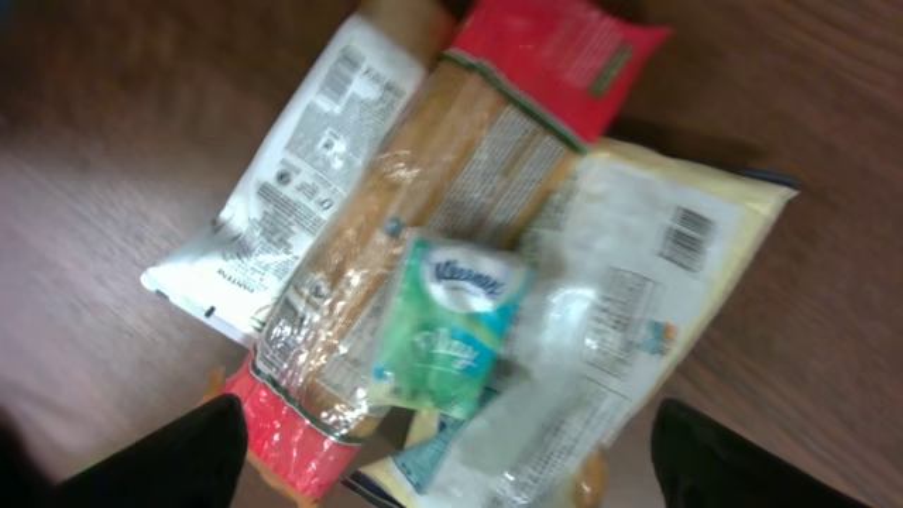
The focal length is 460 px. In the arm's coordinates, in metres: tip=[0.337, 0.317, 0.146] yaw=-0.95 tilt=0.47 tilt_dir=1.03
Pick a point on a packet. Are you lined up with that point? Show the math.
Packet: pixel (462, 282)
Going straight down, the gripper lands at: (494, 337)
Error right in the picture ≈ -0.012 m
Error up in the picture ≈ 0.023 m
Picture right, in the arm's axes = (cos(yaw), sin(yaw)) = (cos(-0.95), sin(-0.95)) = (0.582, -0.813)
Picture up, in the arm's axes = (-sin(yaw), cos(yaw)) = (0.813, 0.582)
Move = error right × picture right + error up × picture up = -0.012 × (0.582, -0.813) + 0.023 × (0.813, 0.582) = (0.012, 0.023) m
New position = tip + move = (0.337, 0.317) + (0.012, 0.023) = (0.349, 0.340) m
Length of the move = √(0.012² + 0.023²) = 0.026 m
Lined up (within 0.02 m)? 0.026 ≥ 0.02, so no
